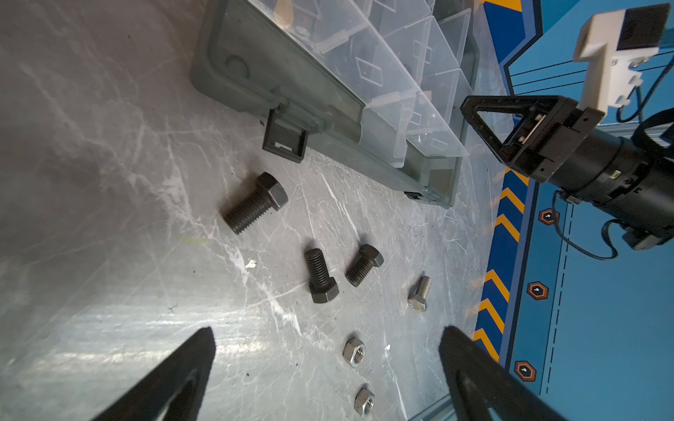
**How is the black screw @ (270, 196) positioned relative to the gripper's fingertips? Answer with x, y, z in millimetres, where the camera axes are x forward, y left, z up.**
(59, 37, 57)

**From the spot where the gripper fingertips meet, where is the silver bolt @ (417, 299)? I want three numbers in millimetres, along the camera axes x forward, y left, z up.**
(244, -128, -74)

